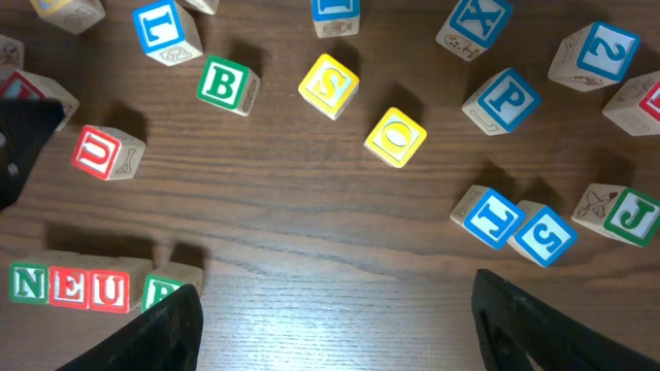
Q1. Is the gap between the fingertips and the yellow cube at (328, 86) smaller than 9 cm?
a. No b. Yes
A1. a

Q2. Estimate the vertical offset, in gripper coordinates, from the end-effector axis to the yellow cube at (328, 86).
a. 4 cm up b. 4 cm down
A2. a

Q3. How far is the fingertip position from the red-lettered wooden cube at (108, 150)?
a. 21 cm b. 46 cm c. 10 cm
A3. a

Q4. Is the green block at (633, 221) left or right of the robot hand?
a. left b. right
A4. b

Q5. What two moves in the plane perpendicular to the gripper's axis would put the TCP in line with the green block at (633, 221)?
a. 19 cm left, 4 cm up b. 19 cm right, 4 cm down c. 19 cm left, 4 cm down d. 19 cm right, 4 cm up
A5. b

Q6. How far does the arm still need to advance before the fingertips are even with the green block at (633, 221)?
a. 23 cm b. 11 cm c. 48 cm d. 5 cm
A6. b

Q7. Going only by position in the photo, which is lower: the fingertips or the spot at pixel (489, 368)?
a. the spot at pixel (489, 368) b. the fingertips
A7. a

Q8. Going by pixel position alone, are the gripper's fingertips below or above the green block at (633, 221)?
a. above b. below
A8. b

